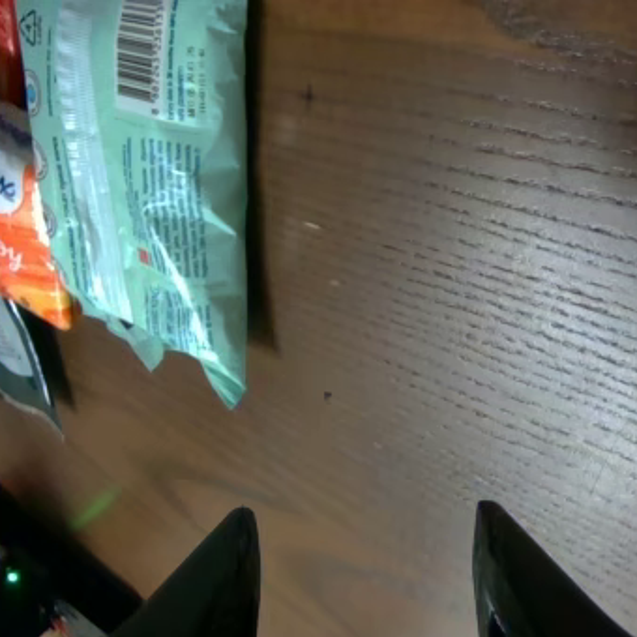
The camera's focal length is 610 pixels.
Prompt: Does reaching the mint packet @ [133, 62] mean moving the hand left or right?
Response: left

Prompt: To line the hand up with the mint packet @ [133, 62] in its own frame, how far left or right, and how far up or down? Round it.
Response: left 6 centimetres, up 7 centimetres

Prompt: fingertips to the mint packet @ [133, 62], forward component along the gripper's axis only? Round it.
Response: 9 centimetres

